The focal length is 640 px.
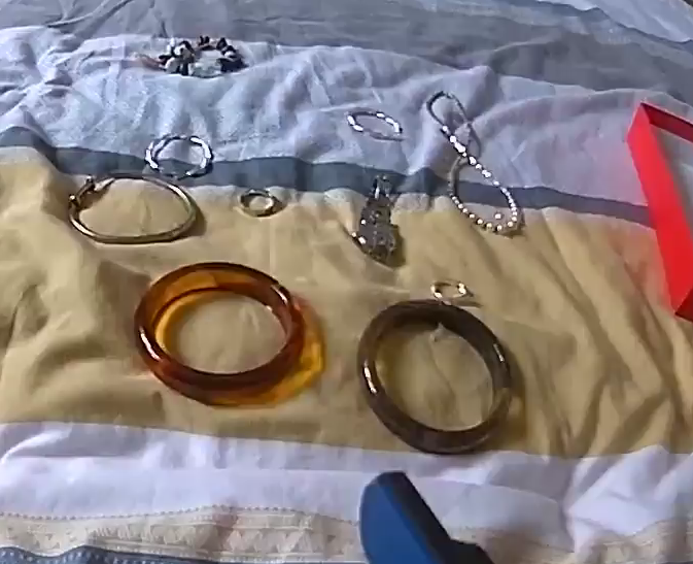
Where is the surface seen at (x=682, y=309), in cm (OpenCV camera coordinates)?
(22.0, 1.5, 36.6)

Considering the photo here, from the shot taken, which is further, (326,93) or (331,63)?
(331,63)

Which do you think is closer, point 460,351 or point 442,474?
point 442,474

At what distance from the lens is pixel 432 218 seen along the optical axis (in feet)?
1.230

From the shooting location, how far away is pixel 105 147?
36.8cm

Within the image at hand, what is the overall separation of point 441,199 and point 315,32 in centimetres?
24.6

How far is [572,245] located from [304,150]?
18.1 centimetres

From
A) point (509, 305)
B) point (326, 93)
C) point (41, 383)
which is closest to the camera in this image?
point (41, 383)

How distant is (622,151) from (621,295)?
206mm

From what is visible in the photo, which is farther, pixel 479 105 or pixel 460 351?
pixel 479 105

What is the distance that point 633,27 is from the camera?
2.652 ft

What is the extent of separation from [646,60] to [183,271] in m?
0.652

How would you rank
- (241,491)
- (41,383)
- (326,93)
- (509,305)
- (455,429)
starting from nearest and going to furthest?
(241,491) < (41,383) < (455,429) < (509,305) < (326,93)

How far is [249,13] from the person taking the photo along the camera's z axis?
555 mm

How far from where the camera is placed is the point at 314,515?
0.211 meters

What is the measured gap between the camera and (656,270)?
15.54 inches

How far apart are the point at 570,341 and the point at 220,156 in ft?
0.765

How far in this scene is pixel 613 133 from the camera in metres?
0.523

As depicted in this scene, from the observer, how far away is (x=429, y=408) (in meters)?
0.273

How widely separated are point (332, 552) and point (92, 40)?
1.485ft

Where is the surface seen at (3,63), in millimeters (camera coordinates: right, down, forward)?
(-260, -179, 426)

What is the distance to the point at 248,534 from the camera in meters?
0.202

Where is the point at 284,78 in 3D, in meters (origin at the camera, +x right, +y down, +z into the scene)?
(-0.041, -0.154, 0.465)
